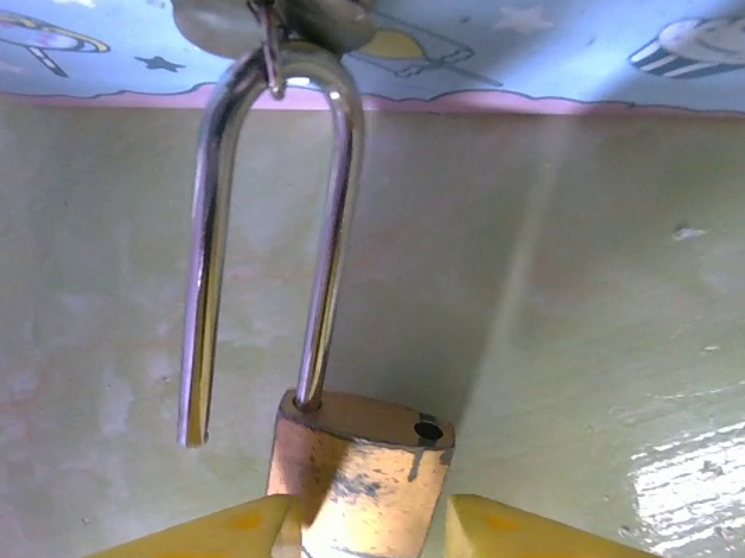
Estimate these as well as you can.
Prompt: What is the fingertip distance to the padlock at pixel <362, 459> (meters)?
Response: 0.010 meters

